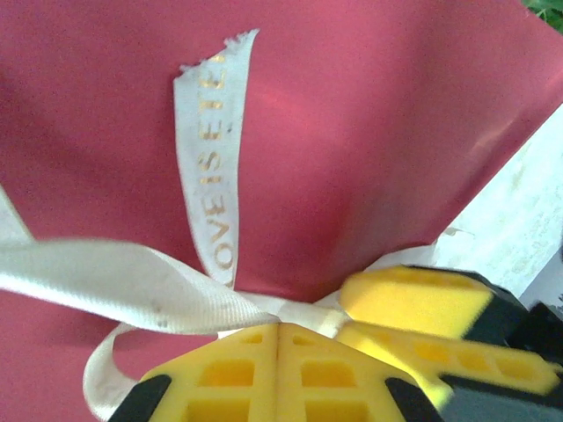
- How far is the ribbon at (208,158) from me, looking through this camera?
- Around 0.124m.
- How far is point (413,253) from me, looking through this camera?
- Around 0.225m.
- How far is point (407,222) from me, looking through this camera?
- Around 0.208m.
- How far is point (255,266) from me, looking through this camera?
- Around 0.164m.
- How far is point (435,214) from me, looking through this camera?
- Around 0.218m.
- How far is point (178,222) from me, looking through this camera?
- Around 0.136m.
